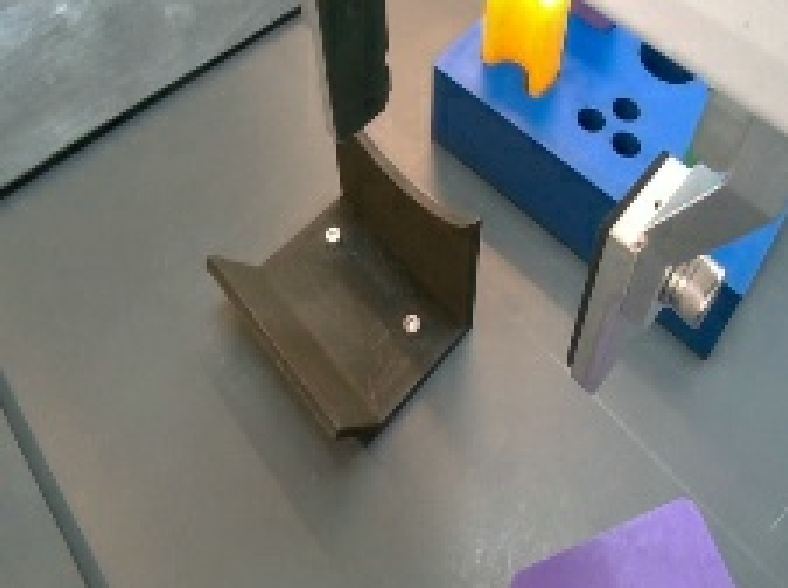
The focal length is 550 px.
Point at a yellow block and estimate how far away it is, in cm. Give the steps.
Position in the image: (527, 12)
Opposite edges: (484, 23), (565, 29)
Size in the image = sqrt((565 - 484)^2 + (29 - 23)^2) = 81 px
Actual size: about 5.3 cm
Distance = focal length * actual size / size in the image = 550 * 5.3 / 81 = 36.0 cm
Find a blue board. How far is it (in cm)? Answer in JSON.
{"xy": [569, 155], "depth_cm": 34.0}
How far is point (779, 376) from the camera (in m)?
0.331
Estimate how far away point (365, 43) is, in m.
0.140
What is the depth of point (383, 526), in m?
0.288
